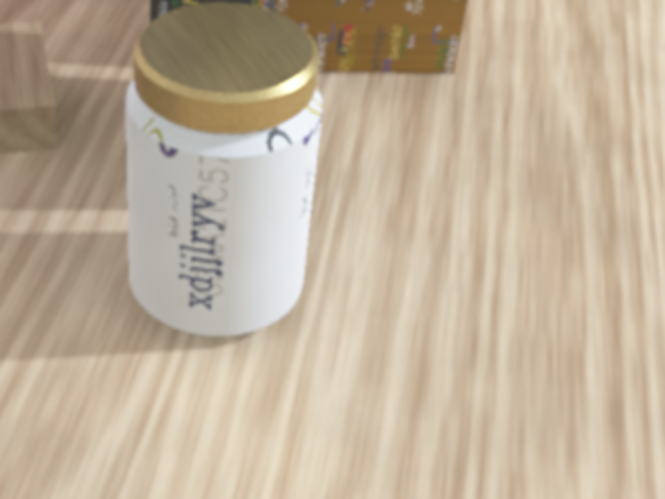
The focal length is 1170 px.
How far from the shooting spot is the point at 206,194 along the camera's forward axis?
360 mm

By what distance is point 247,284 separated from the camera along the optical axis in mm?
387

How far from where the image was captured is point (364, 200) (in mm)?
475

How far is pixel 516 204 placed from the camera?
48.3 cm

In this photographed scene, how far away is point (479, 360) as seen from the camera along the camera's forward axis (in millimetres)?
413

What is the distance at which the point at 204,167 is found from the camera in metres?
0.353

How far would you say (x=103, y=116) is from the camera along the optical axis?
1.648ft

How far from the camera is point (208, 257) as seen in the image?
376mm

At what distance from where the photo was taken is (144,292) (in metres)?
0.401
